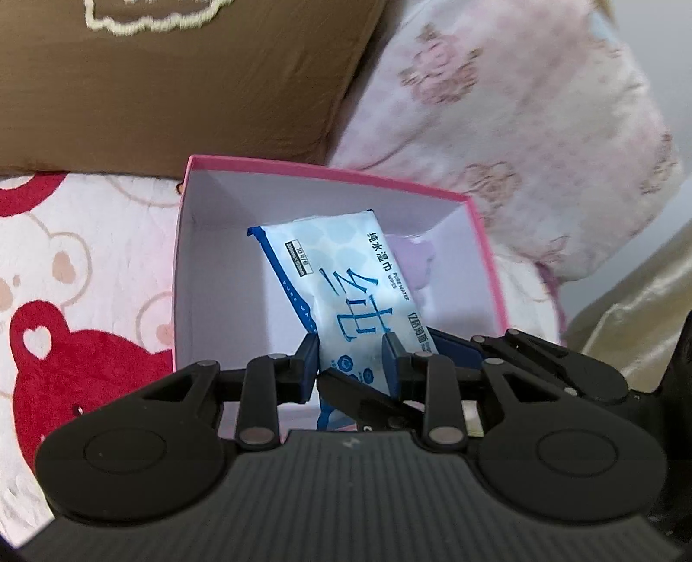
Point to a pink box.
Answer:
488,259
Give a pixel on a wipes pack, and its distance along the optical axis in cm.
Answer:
346,298, 15.9 cm
